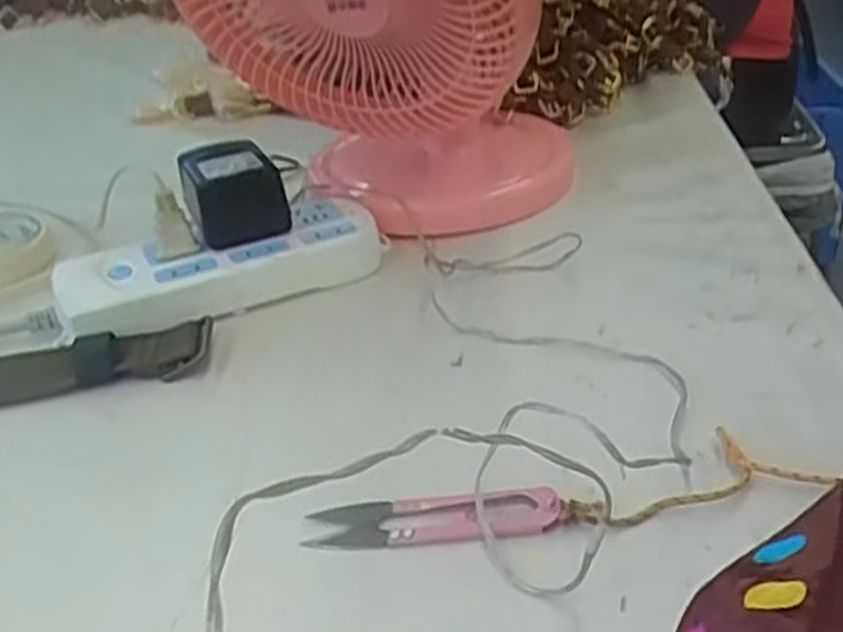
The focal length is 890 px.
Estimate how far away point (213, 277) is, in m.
0.521
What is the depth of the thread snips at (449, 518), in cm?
36.2
